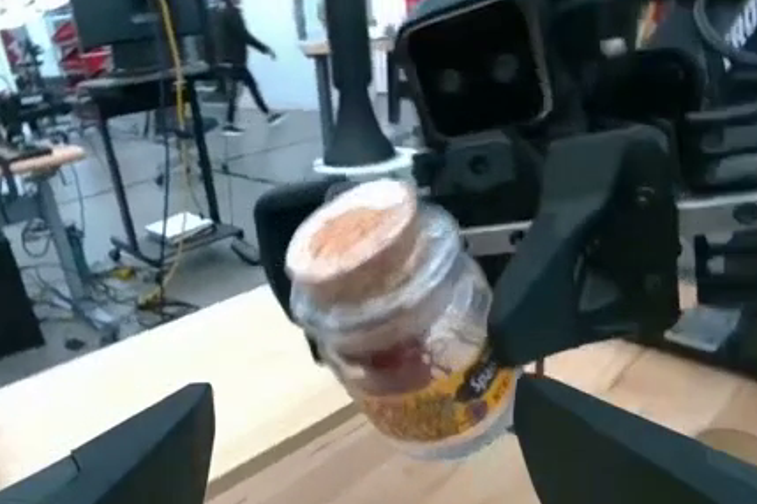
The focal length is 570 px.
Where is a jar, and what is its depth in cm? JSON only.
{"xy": [392, 311], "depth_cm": 11.3}
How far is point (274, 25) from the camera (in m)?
4.665
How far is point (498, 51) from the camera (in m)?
0.182
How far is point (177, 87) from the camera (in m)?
2.788
